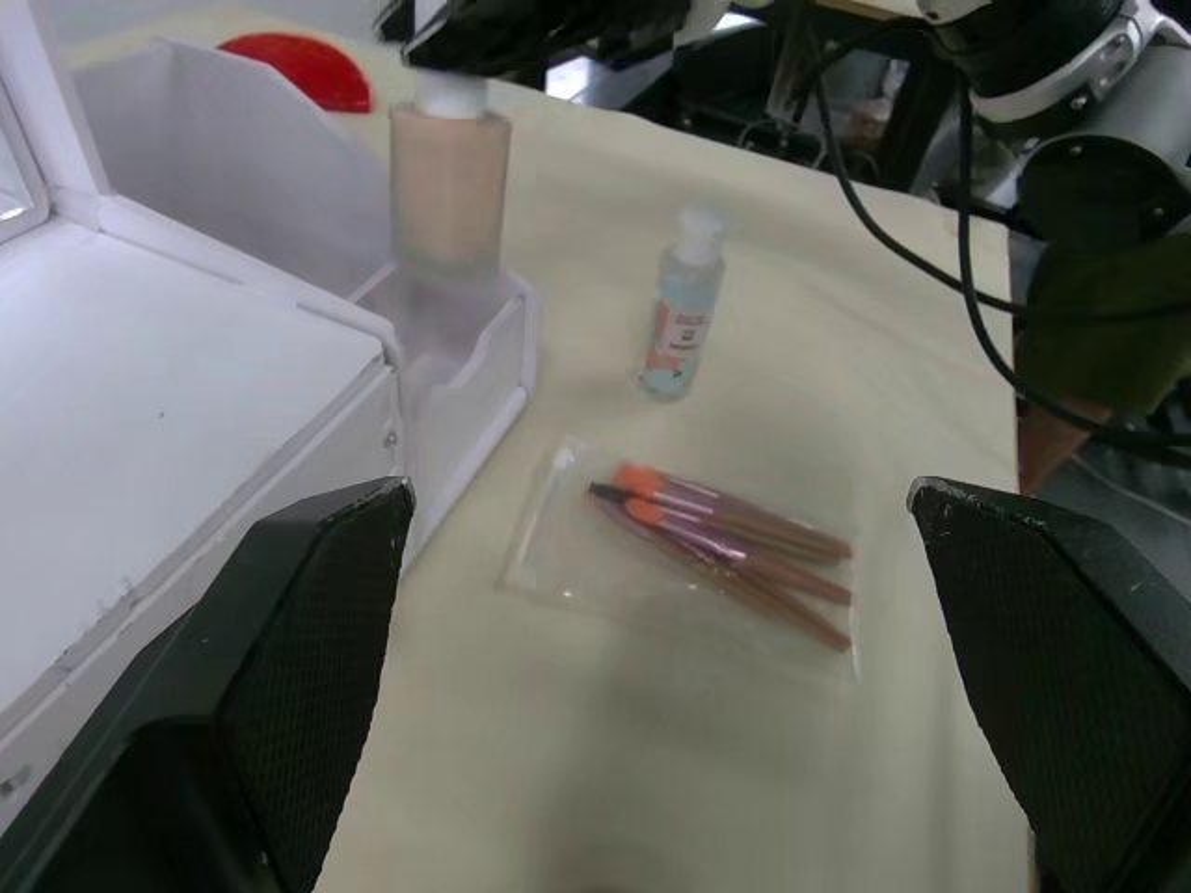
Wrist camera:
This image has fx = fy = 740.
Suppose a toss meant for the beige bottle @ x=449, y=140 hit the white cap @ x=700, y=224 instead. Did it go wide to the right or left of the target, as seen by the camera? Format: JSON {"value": "right"}
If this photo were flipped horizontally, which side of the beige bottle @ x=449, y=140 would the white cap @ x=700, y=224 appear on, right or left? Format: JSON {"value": "left"}
